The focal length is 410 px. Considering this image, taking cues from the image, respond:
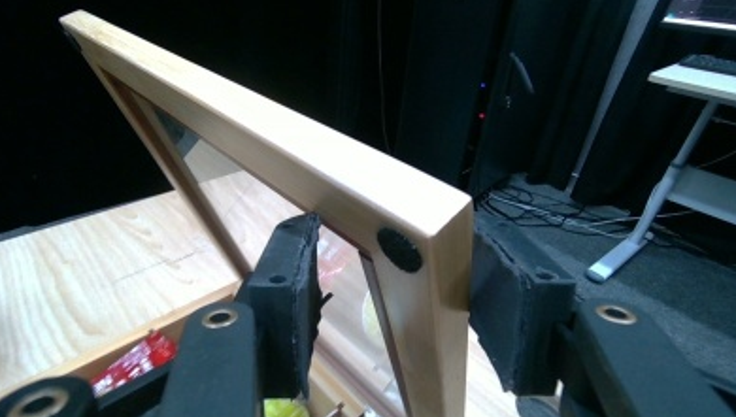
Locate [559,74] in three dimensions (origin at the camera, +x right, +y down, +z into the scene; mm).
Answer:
(865, -605, 1882)

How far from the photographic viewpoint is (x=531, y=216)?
190.4 cm

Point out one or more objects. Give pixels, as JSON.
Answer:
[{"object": "upright glass-paned lid", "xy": [353, 191]}]

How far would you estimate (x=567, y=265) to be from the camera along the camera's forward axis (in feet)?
5.283

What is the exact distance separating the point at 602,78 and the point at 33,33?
200.3 cm

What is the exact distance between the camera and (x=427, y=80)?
159.3cm

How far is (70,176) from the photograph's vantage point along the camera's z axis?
1.155 metres

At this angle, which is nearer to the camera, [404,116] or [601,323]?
[601,323]

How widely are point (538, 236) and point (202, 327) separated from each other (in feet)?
6.108

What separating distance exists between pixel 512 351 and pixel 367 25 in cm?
155.6

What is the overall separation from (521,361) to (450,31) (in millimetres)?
1565

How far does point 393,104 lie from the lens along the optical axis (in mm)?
1731

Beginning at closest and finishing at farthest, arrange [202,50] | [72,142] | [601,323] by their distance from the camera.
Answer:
[601,323]
[72,142]
[202,50]

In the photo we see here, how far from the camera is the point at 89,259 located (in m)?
0.465

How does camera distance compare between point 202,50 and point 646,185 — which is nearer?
point 202,50

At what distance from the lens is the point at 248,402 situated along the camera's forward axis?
0.049 m

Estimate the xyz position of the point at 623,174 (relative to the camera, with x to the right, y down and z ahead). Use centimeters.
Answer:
(118.4, -15.7, 192.8)

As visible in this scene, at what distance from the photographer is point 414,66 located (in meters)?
1.598
